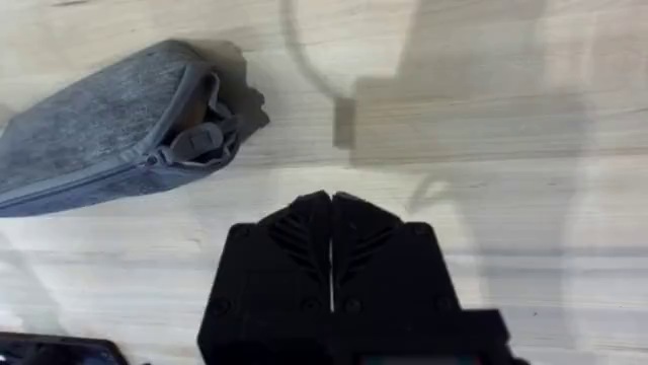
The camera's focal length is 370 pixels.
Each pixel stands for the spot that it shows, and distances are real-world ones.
the spot at (163, 320) ↔ the spot at (288, 84) distance ... 33.3 centimetres
depth reading for the spot at (602, 206) ... 26.1 centimetres
the spot at (288, 84) z distance from camera ... 25.7 centimetres
estimated 3D distance, the spot at (511, 341) to the spot at (602, 206) ... 16.0 centimetres
